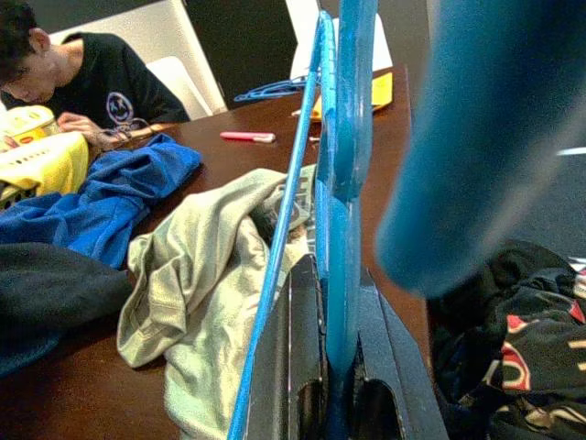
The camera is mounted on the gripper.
Between the point at (x=363, y=176) and the point at (x=289, y=207), the one more in the foreground is the point at (x=363, y=176).
The point at (x=342, y=195) has a depth from the camera of 0.065 metres.
The camera is separated from the point at (x=404, y=376) by 0.067 metres.
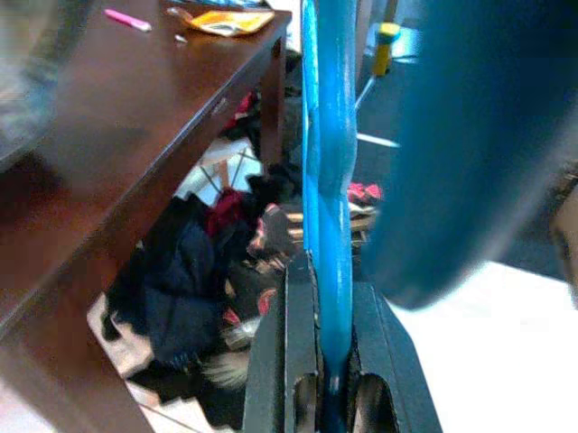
Between the point at (x=191, y=36) and the blue bar at (x=325, y=179), the one more in the foreground is the blue bar at (x=325, y=179).
The point at (x=336, y=400) has a depth from the camera of 0.074 metres.
The camera is separated from the point at (x=333, y=243) by 0.070 metres.
